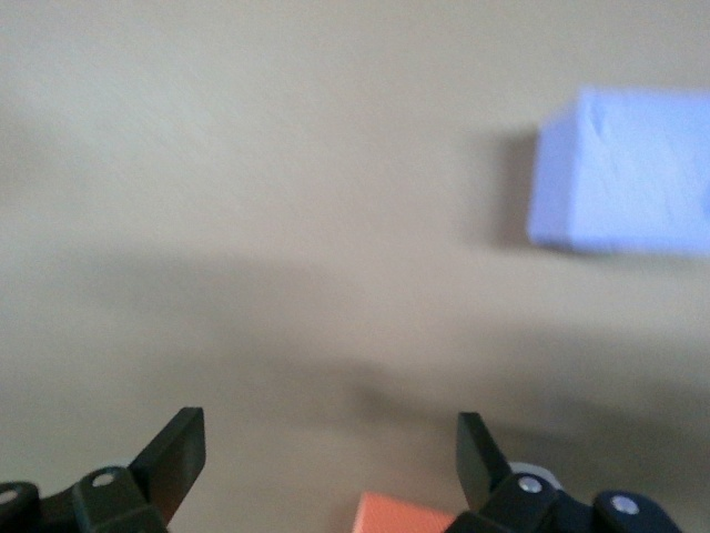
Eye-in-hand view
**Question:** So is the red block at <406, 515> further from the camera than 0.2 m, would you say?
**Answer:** Yes

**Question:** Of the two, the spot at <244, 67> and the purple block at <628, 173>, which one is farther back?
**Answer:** spot at <244, 67>

